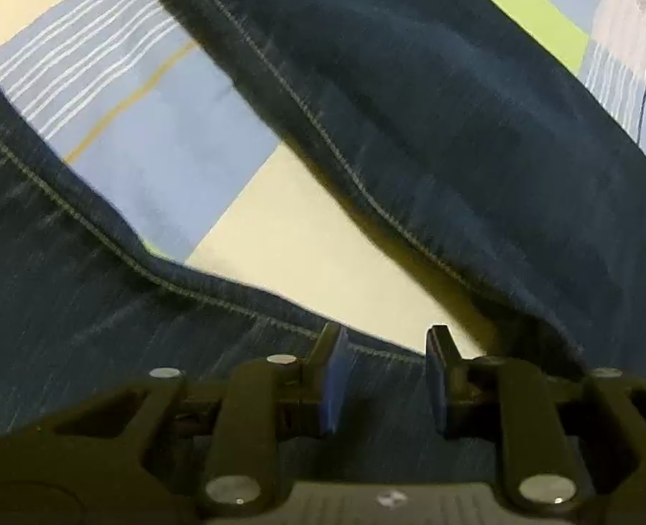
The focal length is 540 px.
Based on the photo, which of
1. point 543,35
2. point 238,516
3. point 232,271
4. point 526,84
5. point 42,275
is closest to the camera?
point 238,516

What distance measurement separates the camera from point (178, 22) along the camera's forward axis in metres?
0.261

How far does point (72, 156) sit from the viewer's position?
220mm

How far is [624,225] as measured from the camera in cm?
30.4

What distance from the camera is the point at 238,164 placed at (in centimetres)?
25.0

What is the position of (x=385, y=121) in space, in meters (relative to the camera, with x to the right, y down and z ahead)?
(0.031, -0.071, 0.266)

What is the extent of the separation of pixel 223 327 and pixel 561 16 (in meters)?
0.368

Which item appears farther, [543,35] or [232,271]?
[543,35]

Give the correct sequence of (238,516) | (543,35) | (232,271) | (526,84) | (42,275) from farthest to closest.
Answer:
(543,35), (526,84), (232,271), (42,275), (238,516)

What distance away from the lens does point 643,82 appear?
0.394 m

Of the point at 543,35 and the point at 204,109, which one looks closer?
the point at 204,109

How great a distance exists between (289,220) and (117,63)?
11.8cm

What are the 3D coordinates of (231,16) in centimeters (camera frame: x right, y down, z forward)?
(-5.1, -12.7, 26.0)

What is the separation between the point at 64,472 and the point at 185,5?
25.5 cm

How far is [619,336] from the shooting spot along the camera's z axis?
0.270 metres

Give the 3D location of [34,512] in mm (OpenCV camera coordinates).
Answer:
(-38, 33, 57)

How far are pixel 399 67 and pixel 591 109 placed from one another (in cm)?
16.0

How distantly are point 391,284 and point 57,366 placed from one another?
5.97 inches

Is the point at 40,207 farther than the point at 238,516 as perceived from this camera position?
Yes

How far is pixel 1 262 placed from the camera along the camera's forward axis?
0.180 meters

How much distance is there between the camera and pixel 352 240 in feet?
0.833

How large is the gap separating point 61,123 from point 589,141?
1.034 feet

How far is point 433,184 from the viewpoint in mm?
263
